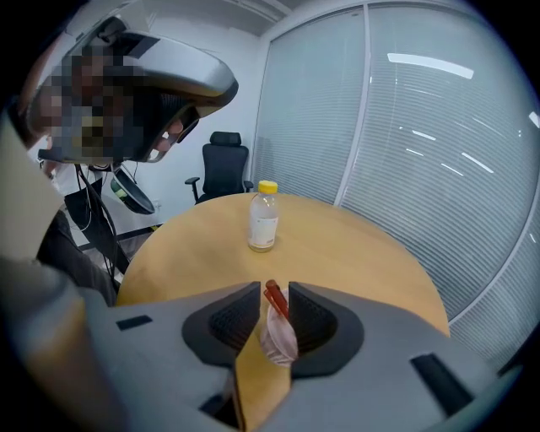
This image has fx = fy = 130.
Of pixel x=283, y=197 and pixel x=283, y=175, the shallower in depth is pixel x=283, y=197.
A straight line from pixel x=272, y=102 to pixel x=283, y=197 would be 105 centimeters long.
Between pixel x=254, y=103 and pixel x=272, y=102, the object deeper in the scene is pixel x=254, y=103.
Seen from the camera, pixel x=208, y=107 lies at a depth of 7 centimeters.
In this image, the depth of pixel x=228, y=197 is roughly 63 centimeters.
The camera sees pixel x=202, y=121 at a depth of 111 centimeters.
The actual distance between pixel x=208, y=107 and pixel x=202, y=121 is close to 159 centimeters.
The direct distance between pixel x=283, y=175 and pixel x=228, y=197 works out to 67 centimeters.
